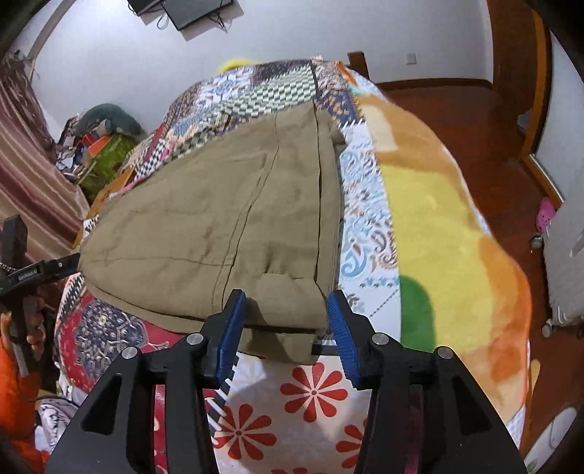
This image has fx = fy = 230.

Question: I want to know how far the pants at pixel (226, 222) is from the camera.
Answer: 0.182 meters.

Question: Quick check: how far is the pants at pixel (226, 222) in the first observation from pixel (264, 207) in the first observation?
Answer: 0.034 meters.

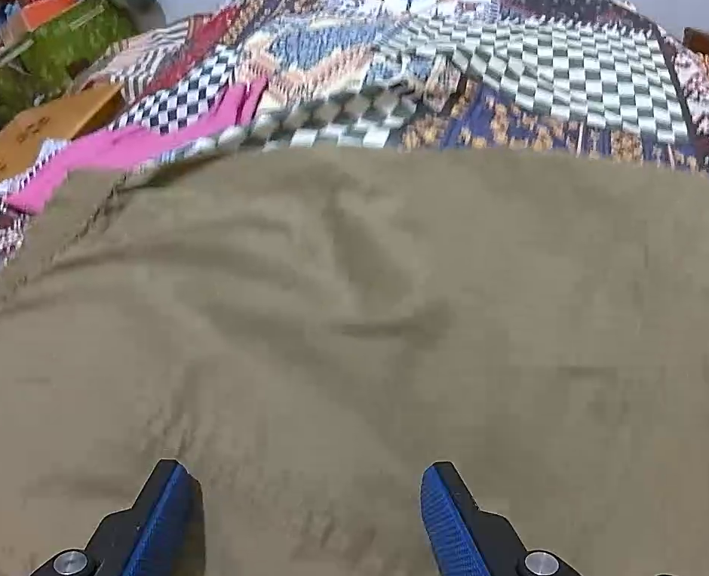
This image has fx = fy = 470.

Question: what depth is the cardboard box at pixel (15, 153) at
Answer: 0.625 meters.

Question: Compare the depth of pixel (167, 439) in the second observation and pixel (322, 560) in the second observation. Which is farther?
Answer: Pixel (167, 439) in the second observation.

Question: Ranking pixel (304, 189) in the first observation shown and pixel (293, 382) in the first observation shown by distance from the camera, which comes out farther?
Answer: Pixel (304, 189) in the first observation shown.

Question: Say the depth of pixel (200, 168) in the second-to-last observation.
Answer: 0.262 meters.

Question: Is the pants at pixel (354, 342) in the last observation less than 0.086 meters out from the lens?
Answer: No.

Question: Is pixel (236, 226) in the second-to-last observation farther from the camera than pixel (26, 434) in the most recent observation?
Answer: Yes.

